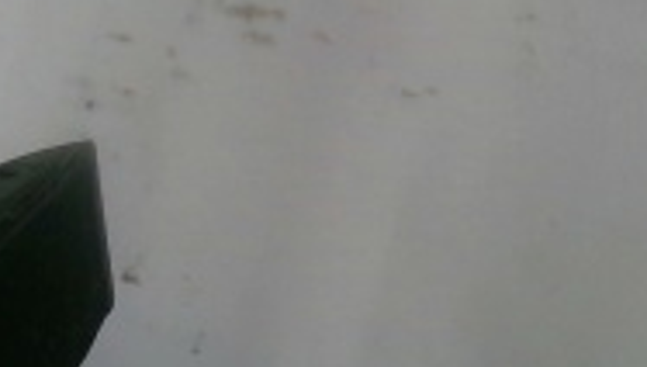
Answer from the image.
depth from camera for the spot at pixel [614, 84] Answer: about 31.4 cm
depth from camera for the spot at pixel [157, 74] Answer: about 32.5 cm
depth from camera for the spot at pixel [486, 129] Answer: about 31.9 cm
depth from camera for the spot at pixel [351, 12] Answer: about 31.8 cm
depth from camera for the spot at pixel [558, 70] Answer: about 31.5 cm
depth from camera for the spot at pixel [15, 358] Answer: about 7.3 cm
